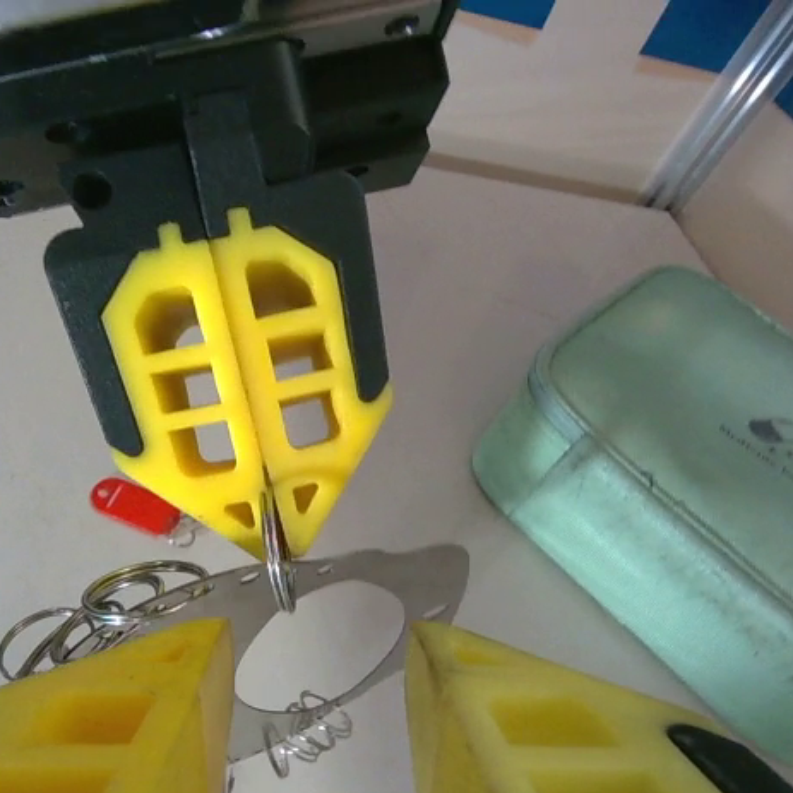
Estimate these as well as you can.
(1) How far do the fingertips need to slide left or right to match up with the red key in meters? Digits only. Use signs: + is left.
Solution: 0.106
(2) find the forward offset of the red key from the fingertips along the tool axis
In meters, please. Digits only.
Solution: 0.224
